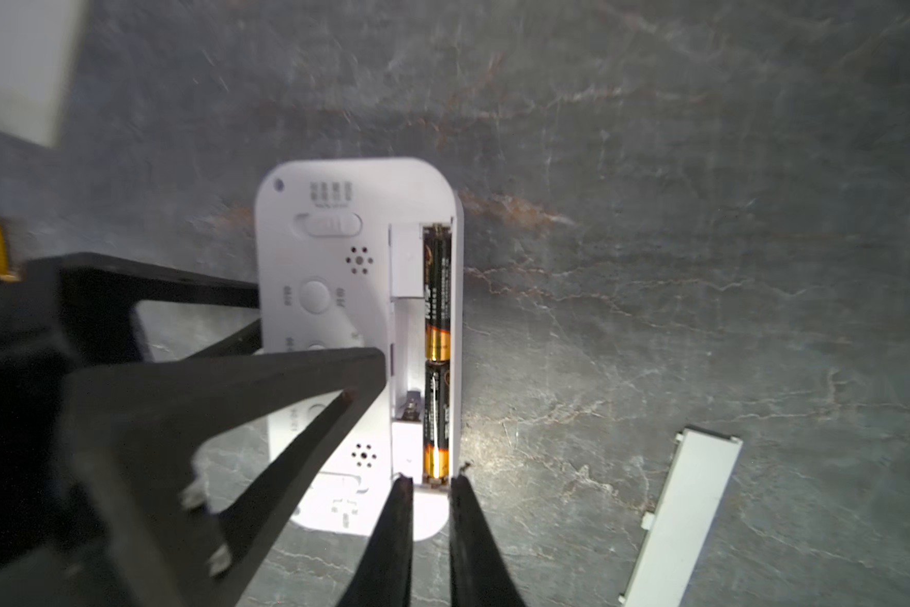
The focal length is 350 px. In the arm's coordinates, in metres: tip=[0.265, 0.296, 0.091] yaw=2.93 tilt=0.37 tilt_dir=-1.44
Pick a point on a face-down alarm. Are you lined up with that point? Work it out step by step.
Face-down alarm: at (336, 258)
Going straight down, the gripper lands at: (450, 390)
Offset right in the image ≈ -0.038 m
Offset up in the image ≈ 0.061 m
Image right, in the arm's axes = (cos(yaw), sin(yaw)) = (cos(2.93), sin(2.93)) = (-0.978, 0.210)
Image up, in the arm's axes = (-sin(yaw), cos(yaw)) = (-0.210, -0.978)
Move = offset right * image right + offset up * image up = -0.038 * (-0.978, 0.210) + 0.061 * (-0.210, -0.978) = (0.024, -0.068) m
Goal = tip + move = (0.265, 0.296) + (0.024, -0.068) = (0.289, 0.228) m
Length of the move = sqrt(0.024^2 + (-0.068)^2) = 0.072 m
Lined up (within 0.02 m)? 0.072 >= 0.02, so no
